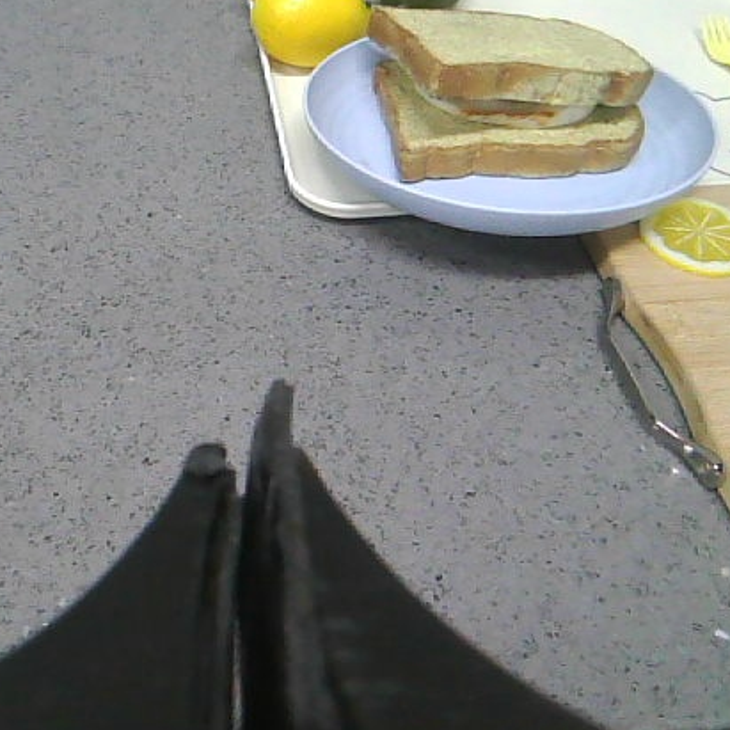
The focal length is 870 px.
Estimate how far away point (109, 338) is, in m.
0.420
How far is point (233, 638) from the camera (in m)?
0.091
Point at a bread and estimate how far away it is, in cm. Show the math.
Position in the image: (439, 144)
Edge pixels: (386, 118), (627, 162)
Apparent size = sqrt((627 - 386)^2 + (162 - 118)^2) = 245 px
Actual size ≈ 13.0 cm
Distance from the camera = focal length * actual size / apparent size = 870 * 13.0 / 245 = 46.2 cm
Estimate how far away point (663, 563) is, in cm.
34.2
